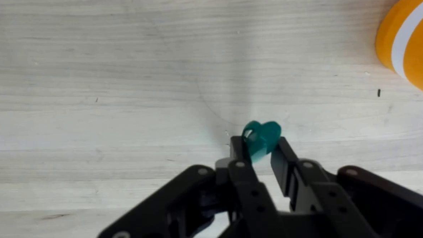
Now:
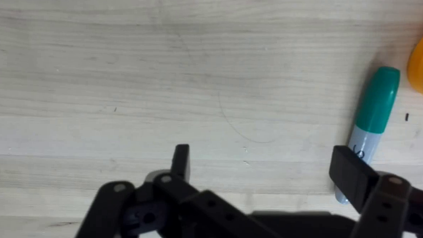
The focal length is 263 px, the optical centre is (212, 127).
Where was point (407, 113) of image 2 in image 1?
[379, 89]
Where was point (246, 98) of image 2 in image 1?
[223, 82]
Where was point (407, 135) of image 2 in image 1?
[381, 111]
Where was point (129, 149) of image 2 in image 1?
[114, 139]
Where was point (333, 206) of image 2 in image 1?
hidden
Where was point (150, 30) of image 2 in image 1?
[124, 19]
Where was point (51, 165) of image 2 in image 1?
[39, 158]
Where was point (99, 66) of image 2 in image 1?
[77, 57]
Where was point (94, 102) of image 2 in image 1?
[76, 93]
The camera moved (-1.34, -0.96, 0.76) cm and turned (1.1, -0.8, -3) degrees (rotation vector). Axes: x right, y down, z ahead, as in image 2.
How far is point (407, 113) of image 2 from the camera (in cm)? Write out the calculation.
Match in image 1: (379, 89)
Lens distortion: small
Without the rotation = (379, 89) rotated by (-1.1, 0.8, 3) degrees = (385, 103)
Parallax in x = 385 - 407 = -22 px
Pixels from centre = 385 - 212 = 173 px
Depth = (focal length * move right - pixels from centre * move ahead) / parallax = (263 * (-1.34) - 173 * 0.76) / (-22) = (-352.42 - 131.48) / (-22) = -483.9 / (-22) = 22.0 cm
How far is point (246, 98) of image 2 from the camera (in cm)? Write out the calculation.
Match in image 1: (223, 82)
Lens distortion: small
Without the rotation = (223, 82) rotated by (-1.1, 0.8, 3) degrees = (229, 88)
Parallax in x = 229 - 246 = -17 px
Pixels from centre = 229 - 212 = 17 px
Depth = (focal length * move right - pixels from centre * move ahead) / parallax = (263 * (-1.34) - 17 * 0.76) / (-17) = (-352.42 - 12.92) / (-17) = -365.34 / (-17) = 21.5 cm
